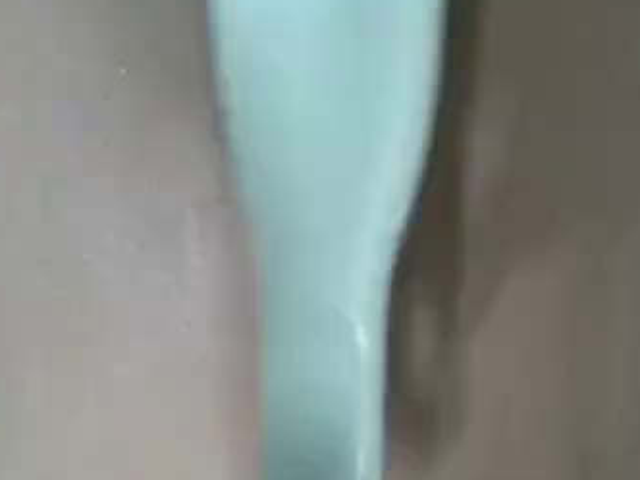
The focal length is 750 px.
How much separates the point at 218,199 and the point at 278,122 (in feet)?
0.175

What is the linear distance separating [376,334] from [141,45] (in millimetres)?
88

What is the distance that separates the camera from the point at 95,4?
17.7 cm

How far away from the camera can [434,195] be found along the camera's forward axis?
185mm

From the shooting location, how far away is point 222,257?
19.6 cm

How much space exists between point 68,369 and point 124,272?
0.119ft

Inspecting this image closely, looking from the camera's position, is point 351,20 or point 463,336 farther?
point 463,336

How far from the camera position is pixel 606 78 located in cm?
17.1

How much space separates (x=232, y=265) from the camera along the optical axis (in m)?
0.197

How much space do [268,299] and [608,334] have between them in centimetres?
10.2

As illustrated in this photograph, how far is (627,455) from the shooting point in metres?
0.206

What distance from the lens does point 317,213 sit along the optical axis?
14.1 centimetres

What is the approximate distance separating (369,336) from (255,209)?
0.032m

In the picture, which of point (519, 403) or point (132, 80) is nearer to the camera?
point (132, 80)

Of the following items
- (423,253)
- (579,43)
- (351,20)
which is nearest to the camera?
(351,20)

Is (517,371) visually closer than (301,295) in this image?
No

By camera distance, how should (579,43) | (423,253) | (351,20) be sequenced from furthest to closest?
(423,253) > (579,43) > (351,20)

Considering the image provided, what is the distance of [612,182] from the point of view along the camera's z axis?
179 mm

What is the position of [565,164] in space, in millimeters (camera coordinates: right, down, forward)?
(59, -18, 179)

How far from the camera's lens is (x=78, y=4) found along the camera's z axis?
0.177 m

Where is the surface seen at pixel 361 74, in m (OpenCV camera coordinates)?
(0.008, -0.030, 0.140)

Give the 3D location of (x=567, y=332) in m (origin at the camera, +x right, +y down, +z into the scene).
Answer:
(0.066, 0.025, 0.194)

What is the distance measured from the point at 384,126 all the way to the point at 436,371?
86 mm
